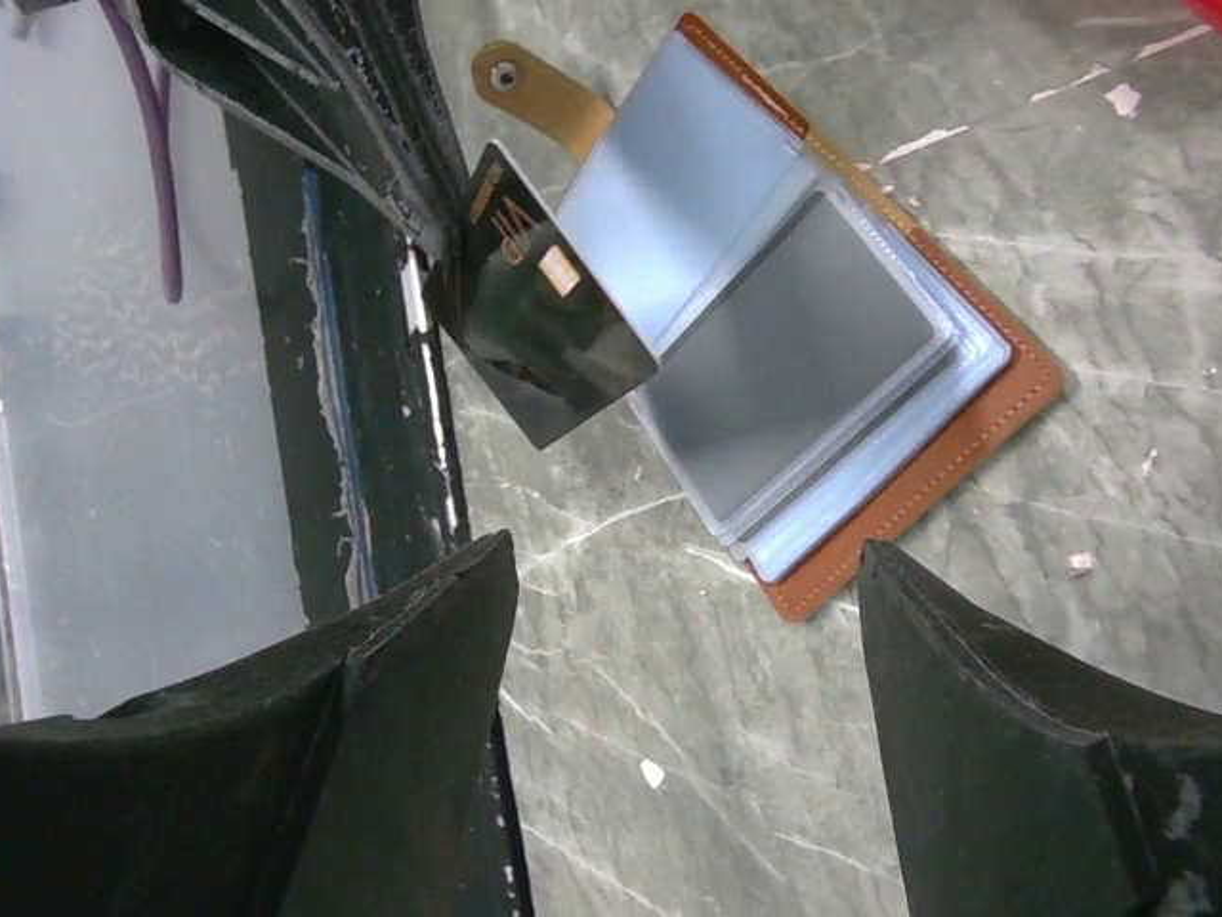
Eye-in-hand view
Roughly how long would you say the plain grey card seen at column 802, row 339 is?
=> around 8.8 cm
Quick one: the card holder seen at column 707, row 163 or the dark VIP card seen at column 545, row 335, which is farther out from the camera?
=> The card holder is deeper.
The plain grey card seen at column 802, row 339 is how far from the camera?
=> Approximately 23.2 cm.
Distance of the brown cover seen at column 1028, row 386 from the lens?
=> It's about 20.4 cm away.
